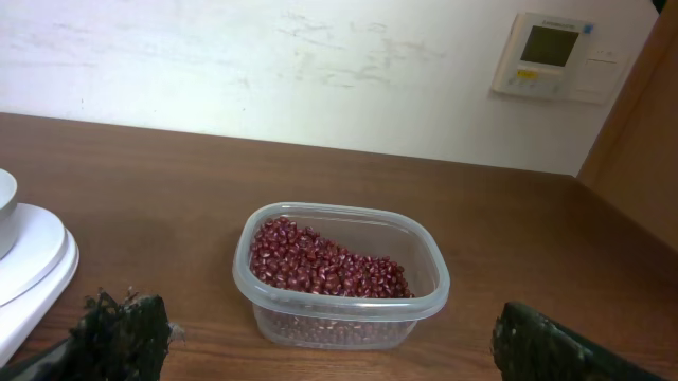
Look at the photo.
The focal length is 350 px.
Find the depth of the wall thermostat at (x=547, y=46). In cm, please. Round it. 57 cm
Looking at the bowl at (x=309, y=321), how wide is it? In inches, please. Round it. 6 in
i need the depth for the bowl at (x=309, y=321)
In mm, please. 248 mm
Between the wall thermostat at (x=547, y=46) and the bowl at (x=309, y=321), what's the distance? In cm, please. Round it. 60 cm
